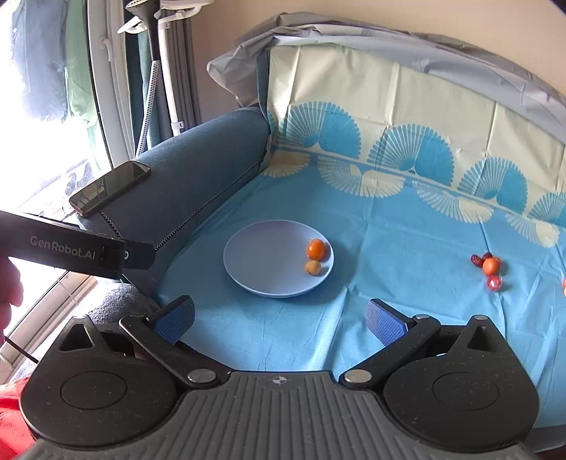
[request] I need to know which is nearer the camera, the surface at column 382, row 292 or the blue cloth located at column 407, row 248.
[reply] It looks like the surface at column 382, row 292 is nearer.
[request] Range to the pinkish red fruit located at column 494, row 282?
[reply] Its depth is about 39.0 cm.
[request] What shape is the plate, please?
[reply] The plate is round.
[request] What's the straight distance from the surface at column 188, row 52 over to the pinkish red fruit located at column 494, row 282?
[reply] Approximately 131.8 cm.
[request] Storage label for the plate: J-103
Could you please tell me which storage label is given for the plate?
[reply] The storage label given for the plate is J-103.
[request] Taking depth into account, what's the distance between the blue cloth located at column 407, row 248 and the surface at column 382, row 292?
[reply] I get 14.3 cm.
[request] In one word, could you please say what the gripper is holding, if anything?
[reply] Nothing
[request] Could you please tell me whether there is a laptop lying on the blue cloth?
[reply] No, there isn't.
